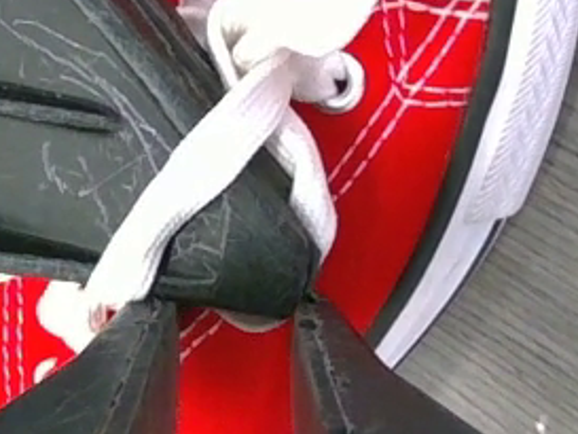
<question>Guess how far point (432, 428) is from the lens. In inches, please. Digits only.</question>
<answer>4</answer>
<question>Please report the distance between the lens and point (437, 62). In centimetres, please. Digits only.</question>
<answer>14</answer>
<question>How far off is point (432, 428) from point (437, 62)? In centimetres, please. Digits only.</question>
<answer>7</answer>
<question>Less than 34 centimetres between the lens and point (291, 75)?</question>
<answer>Yes</answer>
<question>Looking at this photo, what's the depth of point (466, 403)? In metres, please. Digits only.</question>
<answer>0.18</answer>
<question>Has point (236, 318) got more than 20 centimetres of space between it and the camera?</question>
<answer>No</answer>
